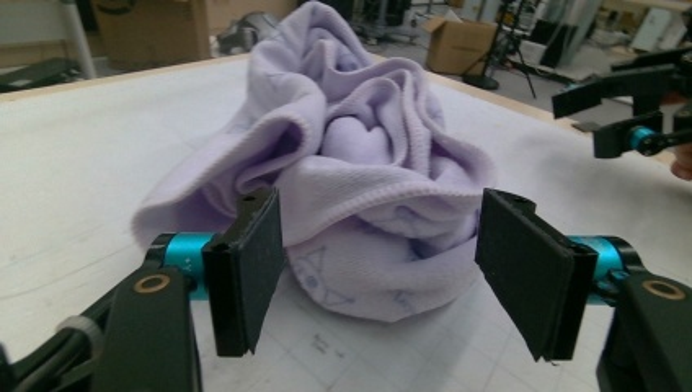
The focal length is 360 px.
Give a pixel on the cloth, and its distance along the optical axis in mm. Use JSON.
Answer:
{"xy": [351, 187], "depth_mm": 126}

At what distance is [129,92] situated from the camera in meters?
0.341

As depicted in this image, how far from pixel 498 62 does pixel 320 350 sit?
10.259ft

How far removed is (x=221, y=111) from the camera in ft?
1.076

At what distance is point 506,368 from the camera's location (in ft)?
0.515

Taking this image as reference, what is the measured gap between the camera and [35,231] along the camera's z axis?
0.188 meters

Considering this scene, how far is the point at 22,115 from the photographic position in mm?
283

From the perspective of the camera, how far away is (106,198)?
216 millimetres

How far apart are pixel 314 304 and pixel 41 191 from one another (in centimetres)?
18.3

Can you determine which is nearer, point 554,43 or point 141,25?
point 141,25

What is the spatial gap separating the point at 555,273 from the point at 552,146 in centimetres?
33.8

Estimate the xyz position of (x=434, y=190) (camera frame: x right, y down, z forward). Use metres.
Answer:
(0.029, -0.002, 0.117)

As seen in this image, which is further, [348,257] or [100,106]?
[100,106]

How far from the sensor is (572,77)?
9.427 ft

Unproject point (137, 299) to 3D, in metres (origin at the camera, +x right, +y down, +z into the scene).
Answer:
(-0.036, 0.018, 0.061)

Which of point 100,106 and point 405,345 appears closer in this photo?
point 405,345

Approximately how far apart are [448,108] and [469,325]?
0.288 meters

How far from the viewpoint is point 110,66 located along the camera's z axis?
202.9 centimetres
